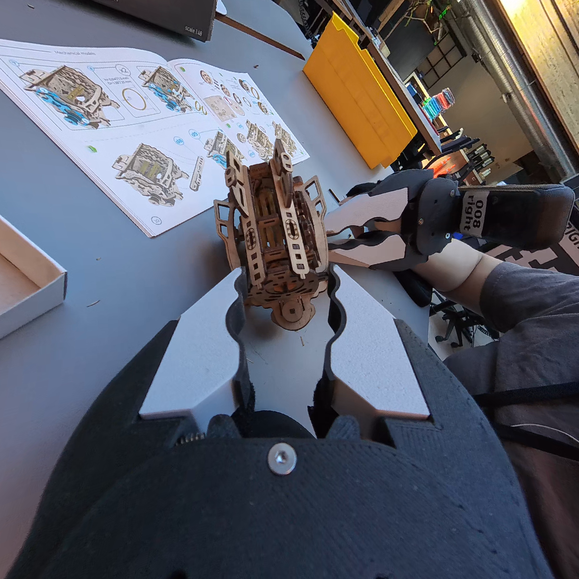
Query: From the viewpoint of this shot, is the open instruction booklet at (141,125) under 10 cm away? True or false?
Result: False.
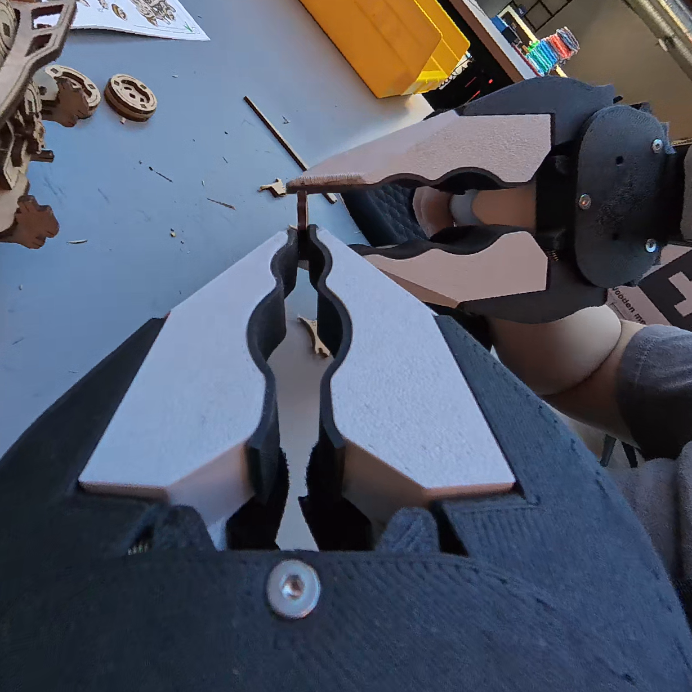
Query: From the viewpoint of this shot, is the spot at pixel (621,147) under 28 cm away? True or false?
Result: True.
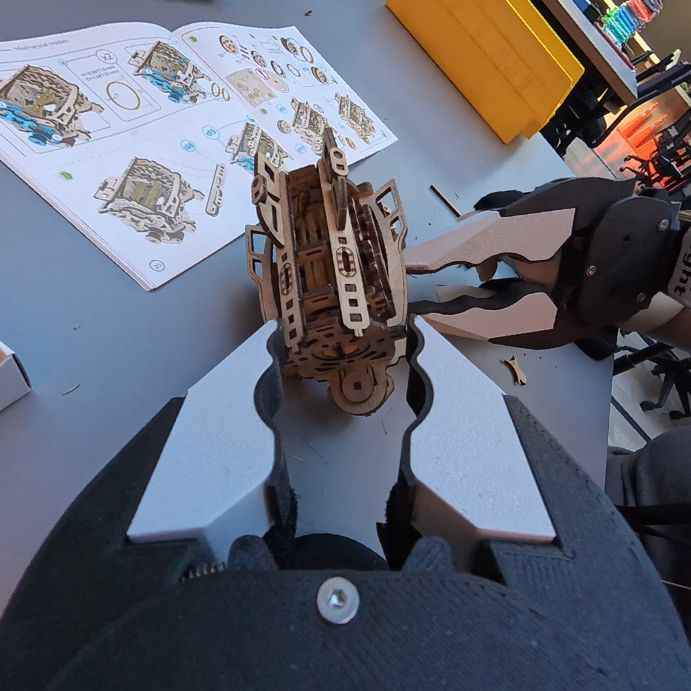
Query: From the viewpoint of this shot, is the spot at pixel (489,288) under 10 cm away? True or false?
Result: False.
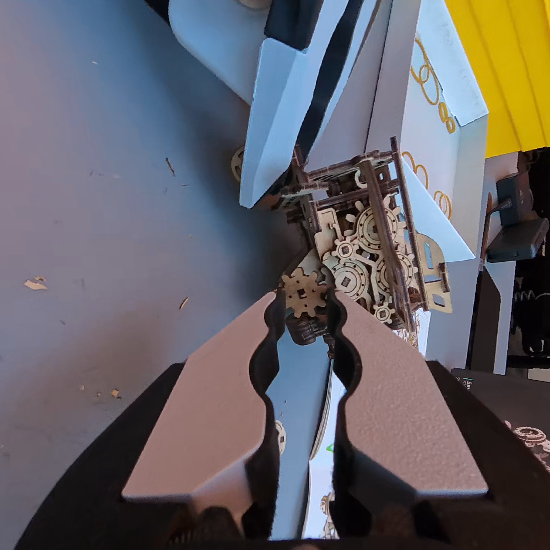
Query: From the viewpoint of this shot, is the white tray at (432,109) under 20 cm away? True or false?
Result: False.
